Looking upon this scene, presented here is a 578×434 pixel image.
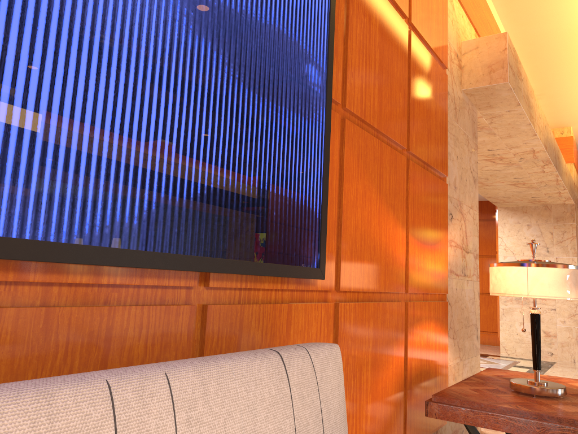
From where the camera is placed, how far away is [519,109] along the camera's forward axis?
4487mm

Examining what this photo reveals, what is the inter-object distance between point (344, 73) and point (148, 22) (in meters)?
1.20

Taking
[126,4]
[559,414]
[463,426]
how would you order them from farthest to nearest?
1. [463,426]
2. [559,414]
3. [126,4]

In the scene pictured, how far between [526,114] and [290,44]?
362 cm

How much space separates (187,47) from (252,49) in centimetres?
29

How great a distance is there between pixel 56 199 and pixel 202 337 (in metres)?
0.61

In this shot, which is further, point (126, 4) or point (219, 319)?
point (219, 319)

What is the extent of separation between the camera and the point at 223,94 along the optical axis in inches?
57.0

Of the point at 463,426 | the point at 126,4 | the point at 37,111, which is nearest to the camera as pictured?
the point at 37,111

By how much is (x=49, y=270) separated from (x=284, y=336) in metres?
0.91

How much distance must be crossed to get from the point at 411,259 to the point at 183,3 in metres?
1.96

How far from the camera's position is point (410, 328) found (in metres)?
2.73

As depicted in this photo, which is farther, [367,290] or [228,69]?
[367,290]

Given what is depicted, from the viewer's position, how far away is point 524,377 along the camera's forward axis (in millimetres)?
3119

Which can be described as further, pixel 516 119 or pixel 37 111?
pixel 516 119

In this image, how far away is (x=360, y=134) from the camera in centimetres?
233

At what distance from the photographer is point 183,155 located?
51.2 inches

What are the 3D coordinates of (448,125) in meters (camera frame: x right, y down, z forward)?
(1.19, -0.53, 3.72)

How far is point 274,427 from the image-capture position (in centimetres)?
117

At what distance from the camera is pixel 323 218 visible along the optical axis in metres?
1.88

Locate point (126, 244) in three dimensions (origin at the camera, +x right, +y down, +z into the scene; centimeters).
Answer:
(-37, 11, 114)

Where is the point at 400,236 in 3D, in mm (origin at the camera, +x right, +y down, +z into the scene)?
(598, 212, 2684)

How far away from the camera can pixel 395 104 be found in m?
2.73
